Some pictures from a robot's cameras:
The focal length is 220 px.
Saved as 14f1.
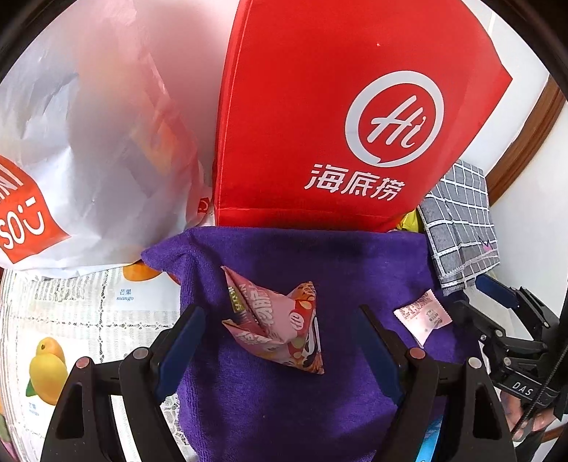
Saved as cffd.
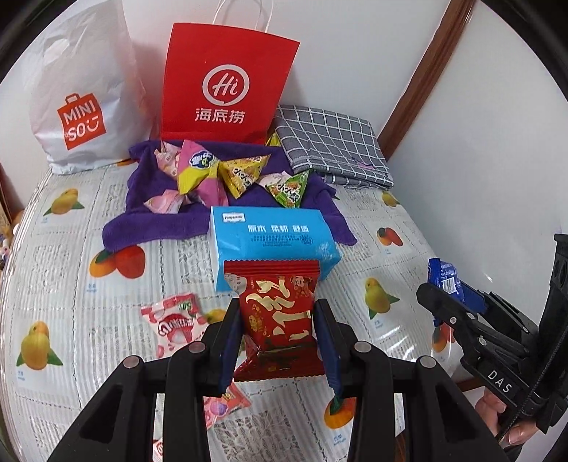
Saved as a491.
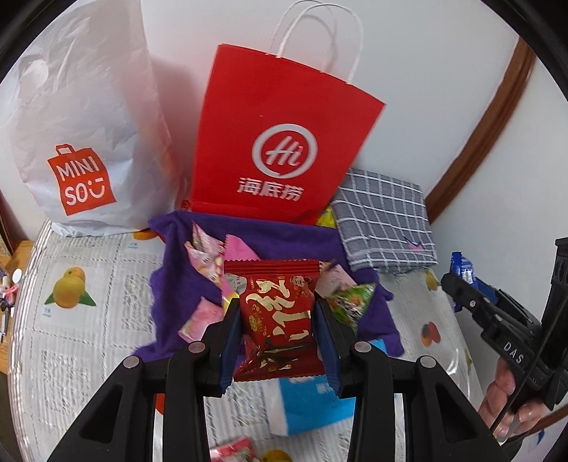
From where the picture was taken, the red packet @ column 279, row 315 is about 102 mm away.
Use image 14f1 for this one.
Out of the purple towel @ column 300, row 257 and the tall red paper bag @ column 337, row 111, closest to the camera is the tall red paper bag.
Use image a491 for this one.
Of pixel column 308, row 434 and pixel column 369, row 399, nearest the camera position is pixel column 369, row 399.
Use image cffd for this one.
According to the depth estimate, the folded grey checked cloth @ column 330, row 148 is 508 mm from the camera.
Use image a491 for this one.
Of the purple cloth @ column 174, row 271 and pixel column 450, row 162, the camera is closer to the purple cloth @ column 174, row 271.
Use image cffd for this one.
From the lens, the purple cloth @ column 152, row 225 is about 250 mm away.
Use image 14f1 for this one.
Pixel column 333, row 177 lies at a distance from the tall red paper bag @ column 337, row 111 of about 59 mm.
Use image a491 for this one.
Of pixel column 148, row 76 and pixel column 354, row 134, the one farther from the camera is pixel column 354, row 134.
